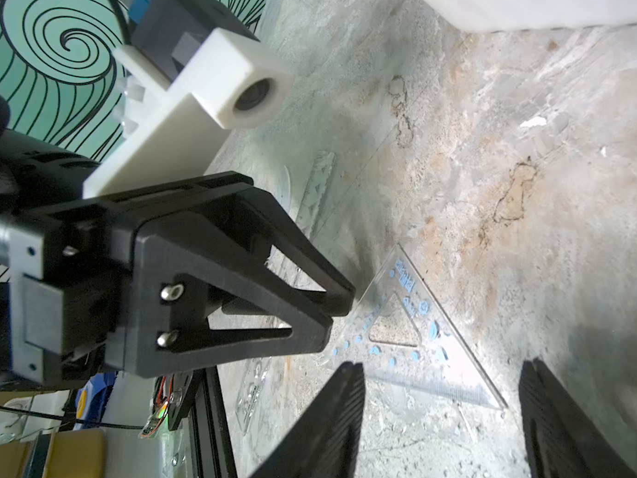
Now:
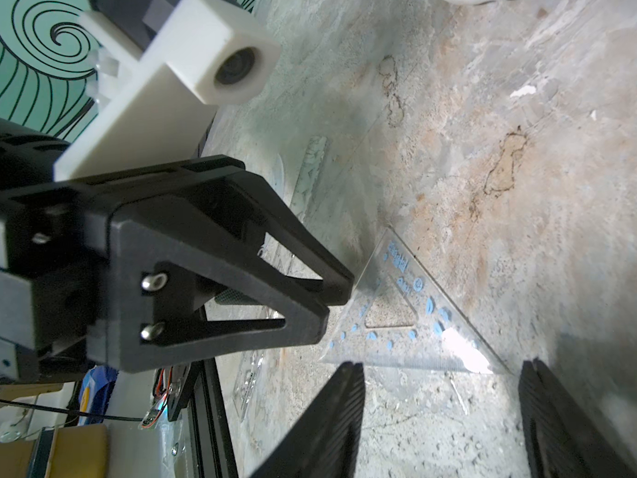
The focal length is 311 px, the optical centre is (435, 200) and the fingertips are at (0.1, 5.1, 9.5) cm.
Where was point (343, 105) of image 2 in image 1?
[351, 122]
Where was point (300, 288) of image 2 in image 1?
[306, 299]
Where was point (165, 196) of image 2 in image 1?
[183, 212]
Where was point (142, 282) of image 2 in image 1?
[162, 293]
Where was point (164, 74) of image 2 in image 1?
[189, 102]
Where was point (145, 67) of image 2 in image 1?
[172, 97]
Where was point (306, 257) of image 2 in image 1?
[311, 270]
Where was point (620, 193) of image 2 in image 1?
[630, 231]
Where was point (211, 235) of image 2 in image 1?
[226, 249]
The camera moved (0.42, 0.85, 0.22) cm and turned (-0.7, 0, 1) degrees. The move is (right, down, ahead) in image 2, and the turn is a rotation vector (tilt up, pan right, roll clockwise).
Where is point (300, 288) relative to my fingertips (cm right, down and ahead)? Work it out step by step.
Match in image 1: (306, 299)
Lens distortion: small
With the camera's turn undone = (306, 299) rotated by (0.7, 0, -1) degrees = (308, 297)
Parallax in y = 297 - 288 = 9 px, too small to triangulate
Estimated depth ≈ 13.4 cm
Right of the camera ≈ -5.8 cm
Down from the camera ≈ 3.5 cm
Offset = (right, down, depth) - fingertips = (-5.8, 3.5, 13.4) - (0.1, 5.1, 9.5) = (-5.9, -1.6, 3.9) cm
Between the fingers? no
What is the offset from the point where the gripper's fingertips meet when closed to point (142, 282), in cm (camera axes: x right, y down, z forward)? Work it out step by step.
Match in image 1: (162, 293)
Lens distortion: small, but non-square pixels can throw off triangulation
Estimated depth ≈ 11.4 cm
Right of the camera ≈ -10.8 cm
Down from the camera ≈ 2.8 cm
Offset = (right, down, depth) - fingertips = (-10.8, 2.8, 11.4) - (0.1, 5.1, 9.5) = (-10.9, -2.3, 1.9) cm
Between the fingers? no
